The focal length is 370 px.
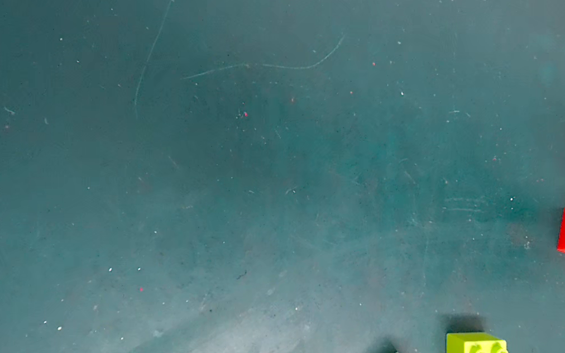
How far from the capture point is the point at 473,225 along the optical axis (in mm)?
255

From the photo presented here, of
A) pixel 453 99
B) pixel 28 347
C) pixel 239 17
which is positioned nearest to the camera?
pixel 28 347

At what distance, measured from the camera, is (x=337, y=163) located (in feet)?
0.793

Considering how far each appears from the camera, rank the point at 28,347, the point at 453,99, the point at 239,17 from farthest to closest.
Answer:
the point at 453,99 > the point at 239,17 > the point at 28,347

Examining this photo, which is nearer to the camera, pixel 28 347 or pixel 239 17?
pixel 28 347

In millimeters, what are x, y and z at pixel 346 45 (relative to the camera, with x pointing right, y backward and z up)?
(43, -252, 80)

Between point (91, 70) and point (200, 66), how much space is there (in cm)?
6.1

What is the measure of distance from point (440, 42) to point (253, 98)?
13.9 cm

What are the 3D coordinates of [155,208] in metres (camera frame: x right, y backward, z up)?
(-0.073, -0.217, -0.018)

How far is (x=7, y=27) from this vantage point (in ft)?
0.700

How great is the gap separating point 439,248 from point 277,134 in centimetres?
13.1

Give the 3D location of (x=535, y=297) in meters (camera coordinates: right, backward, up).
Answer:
(0.182, -0.260, -0.082)

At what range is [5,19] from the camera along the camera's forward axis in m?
0.214

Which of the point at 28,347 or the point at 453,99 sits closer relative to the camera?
the point at 28,347

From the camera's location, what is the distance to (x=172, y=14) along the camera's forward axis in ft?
0.761

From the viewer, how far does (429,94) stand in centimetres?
26.0

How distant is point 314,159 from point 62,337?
0.170 meters

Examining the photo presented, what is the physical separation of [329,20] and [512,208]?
178 millimetres

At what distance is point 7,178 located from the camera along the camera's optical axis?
0.671 ft

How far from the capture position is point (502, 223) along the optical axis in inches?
10.24

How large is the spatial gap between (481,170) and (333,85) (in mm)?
120

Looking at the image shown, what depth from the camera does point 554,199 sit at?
27.1 centimetres

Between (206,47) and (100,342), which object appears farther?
(206,47)
